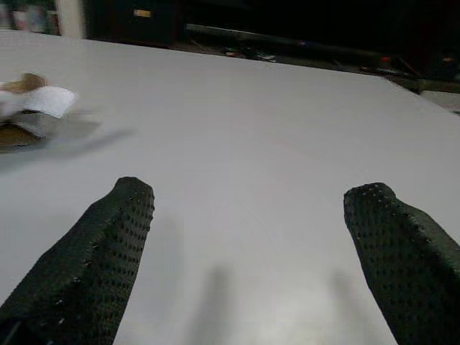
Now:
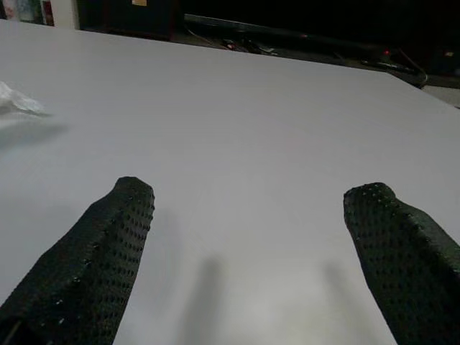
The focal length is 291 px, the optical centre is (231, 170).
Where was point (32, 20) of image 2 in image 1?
[42, 31]
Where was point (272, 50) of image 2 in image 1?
[272, 57]
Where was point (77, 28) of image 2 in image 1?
[85, 38]
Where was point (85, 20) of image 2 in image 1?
[92, 31]
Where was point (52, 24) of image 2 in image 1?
[62, 35]
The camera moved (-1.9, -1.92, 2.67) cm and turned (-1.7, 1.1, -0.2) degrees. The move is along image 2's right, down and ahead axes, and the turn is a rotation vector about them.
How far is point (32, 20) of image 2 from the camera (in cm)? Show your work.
Same point in image 1: (42, 31)
Lens distortion: small
Corrected for the turn = (42, 31) rotated by (1.7, -1.1, 0.2) degrees = (32, 18)
Parallax in y = 18 - 20 = -2 px, too small to triangulate
Depth: about 93.1 cm
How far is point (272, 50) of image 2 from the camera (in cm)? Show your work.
Same point in image 1: (272, 57)
Lens distortion: small
Corrected for the turn = (272, 57) rotated by (1.7, -1.1, 0.2) degrees = (267, 47)
Parallax in x = 267 - 272 = -5 px, too small to triangulate
Depth: about 116.2 cm
